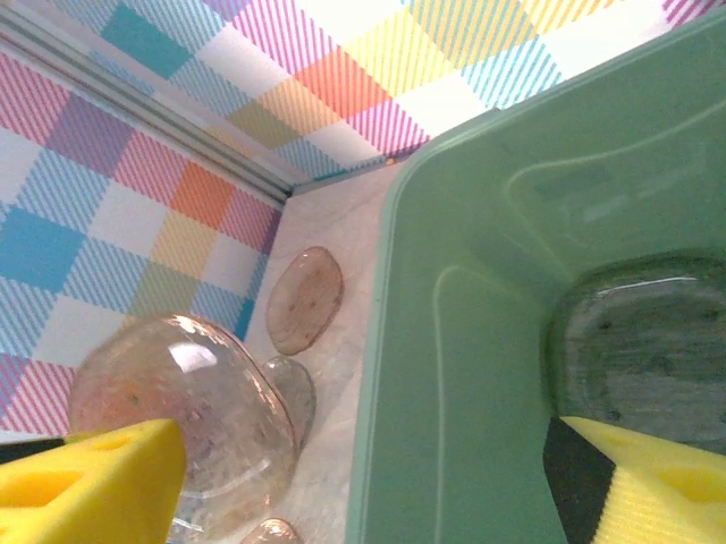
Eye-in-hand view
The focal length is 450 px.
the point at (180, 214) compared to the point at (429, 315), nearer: The point at (429, 315)
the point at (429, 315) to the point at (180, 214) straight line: 560 mm
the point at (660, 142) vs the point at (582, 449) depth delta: 151 mm
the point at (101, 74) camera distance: 604 mm
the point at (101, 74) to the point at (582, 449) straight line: 722 mm
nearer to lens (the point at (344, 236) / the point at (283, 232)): The point at (344, 236)
